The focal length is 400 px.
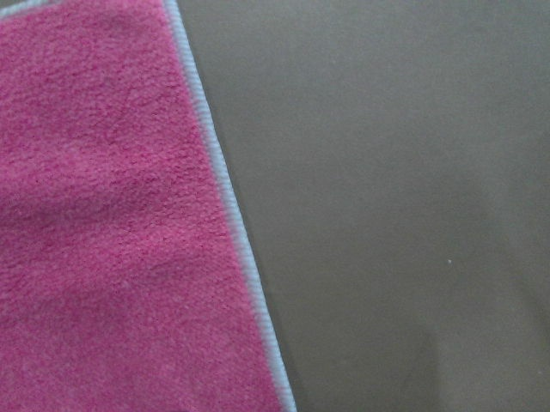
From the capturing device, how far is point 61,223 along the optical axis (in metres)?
0.17

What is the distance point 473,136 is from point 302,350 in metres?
0.11

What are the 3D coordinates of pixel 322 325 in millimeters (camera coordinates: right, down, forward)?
(20, 51, 167)

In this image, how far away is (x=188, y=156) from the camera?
0.17 metres

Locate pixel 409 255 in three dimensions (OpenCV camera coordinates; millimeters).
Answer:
(55, 21, 165)

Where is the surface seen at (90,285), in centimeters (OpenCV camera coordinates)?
(-8.0, 3.5, 17.1)

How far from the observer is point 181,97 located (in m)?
0.17

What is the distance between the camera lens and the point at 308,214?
168 mm

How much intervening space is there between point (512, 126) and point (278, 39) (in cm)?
10.4

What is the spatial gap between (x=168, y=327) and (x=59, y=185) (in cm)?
7.7

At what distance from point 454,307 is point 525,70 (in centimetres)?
10.2

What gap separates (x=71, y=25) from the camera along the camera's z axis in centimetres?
17.6

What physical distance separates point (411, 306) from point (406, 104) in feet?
0.28

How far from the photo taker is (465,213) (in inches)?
6.46

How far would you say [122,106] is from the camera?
17.4cm

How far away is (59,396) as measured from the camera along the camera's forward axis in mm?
172

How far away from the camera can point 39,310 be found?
0.17 meters
